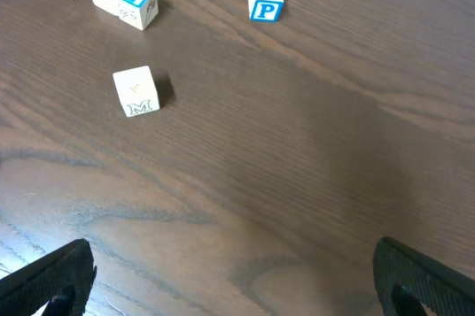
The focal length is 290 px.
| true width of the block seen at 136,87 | 3.1cm |
